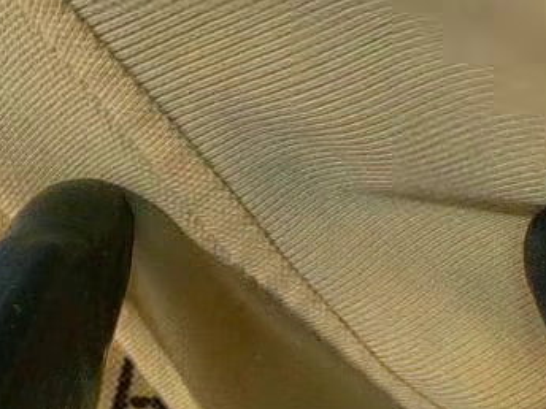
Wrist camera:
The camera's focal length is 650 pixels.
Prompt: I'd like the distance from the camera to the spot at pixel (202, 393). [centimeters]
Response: 10.9 centimeters

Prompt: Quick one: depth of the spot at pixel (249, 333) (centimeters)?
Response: 10.7 centimeters

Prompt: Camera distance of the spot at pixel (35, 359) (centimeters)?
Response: 6.4 centimeters

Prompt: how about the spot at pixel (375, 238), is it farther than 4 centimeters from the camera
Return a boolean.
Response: true

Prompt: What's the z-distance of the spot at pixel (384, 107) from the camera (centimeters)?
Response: 8.3 centimeters

